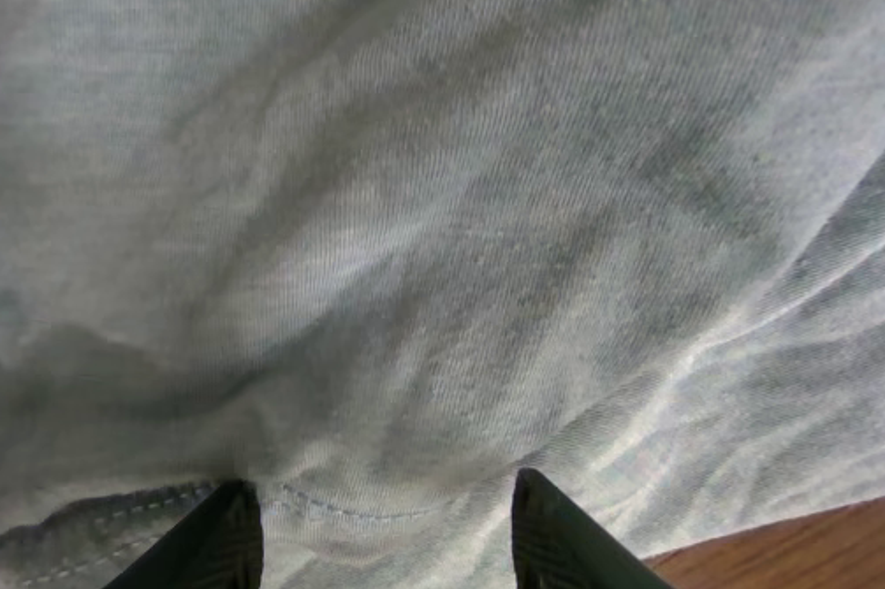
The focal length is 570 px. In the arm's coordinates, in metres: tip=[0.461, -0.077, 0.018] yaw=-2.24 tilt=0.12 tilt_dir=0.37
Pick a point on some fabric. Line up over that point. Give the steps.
Fabric: pixel (359, 243)
Going straight down, the gripper lands at: (384, 499)
Offset right in the picture ≈ -0.003 m
Offset up in the picture ≈ 0.045 m
Picture right, in the arm's axes = (cos(yaw), sin(yaw)) = (cos(-2.24), sin(-2.24)) = (-0.620, -0.784)
Picture up, in the arm's axes = (-sin(yaw), cos(yaw)) = (0.784, -0.620)
Move = offset right × picture right + offset up × picture up = -0.003 × (-0.620, -0.784) + 0.045 × (0.784, -0.620) = (0.037, -0.026) m
Goal = tip + move = (0.461, -0.077) + (0.037, -0.026) = (0.498, -0.103) m
Distance to move = √(0.037² + (-0.026)²) = 0.045 m
Lined up already (within 0.02 m)? 0.045 ≥ 0.02, so no
